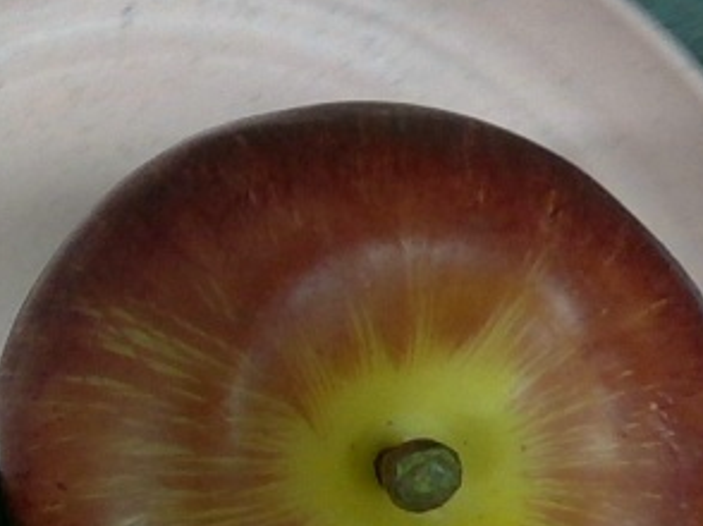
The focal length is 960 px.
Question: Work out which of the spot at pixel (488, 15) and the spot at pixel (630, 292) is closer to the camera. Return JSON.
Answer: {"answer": "spot at pixel (630, 292)"}

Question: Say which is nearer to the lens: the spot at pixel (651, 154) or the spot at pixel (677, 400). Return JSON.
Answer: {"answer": "spot at pixel (677, 400)"}

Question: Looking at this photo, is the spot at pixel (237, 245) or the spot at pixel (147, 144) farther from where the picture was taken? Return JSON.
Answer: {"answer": "spot at pixel (147, 144)"}

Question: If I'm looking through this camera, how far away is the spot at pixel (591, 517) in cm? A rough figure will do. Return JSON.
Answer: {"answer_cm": 8}

